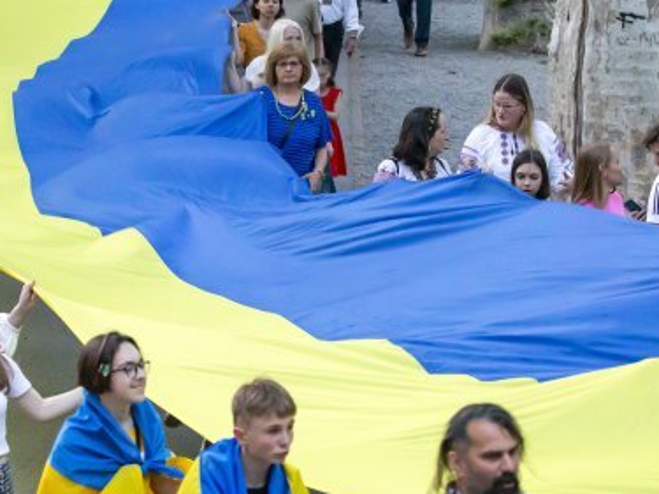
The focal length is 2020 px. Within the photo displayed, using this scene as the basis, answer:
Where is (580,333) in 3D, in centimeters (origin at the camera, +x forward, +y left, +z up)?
(828, -103, -35)

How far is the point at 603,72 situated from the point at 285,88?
3.47m

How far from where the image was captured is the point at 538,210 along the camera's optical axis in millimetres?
9776

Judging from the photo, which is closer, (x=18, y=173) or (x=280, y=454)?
(x=280, y=454)

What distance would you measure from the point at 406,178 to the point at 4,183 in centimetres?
242

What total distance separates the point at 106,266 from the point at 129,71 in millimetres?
4154

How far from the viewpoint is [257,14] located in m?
14.5

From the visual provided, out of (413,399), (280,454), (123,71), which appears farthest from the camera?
(123,71)

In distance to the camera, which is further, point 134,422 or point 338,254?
point 338,254

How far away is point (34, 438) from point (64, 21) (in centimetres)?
577

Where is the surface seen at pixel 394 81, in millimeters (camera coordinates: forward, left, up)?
(21406, -685, 1743)

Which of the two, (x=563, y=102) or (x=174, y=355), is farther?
(x=563, y=102)

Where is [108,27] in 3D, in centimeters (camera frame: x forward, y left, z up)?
(1557, 171, 169)

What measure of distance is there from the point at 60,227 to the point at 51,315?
2.43 metres

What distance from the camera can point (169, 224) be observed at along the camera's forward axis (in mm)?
10695

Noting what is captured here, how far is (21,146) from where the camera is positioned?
12.4 meters

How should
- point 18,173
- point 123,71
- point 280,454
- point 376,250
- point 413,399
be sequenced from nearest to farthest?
1. point 280,454
2. point 413,399
3. point 376,250
4. point 18,173
5. point 123,71

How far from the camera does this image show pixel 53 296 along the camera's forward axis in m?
9.29

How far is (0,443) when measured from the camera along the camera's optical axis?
733 cm

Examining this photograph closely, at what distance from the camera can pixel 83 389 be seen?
6804 mm

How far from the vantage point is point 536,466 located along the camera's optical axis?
685 centimetres

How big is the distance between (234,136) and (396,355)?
4007 mm

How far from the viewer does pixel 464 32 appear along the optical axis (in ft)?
82.9
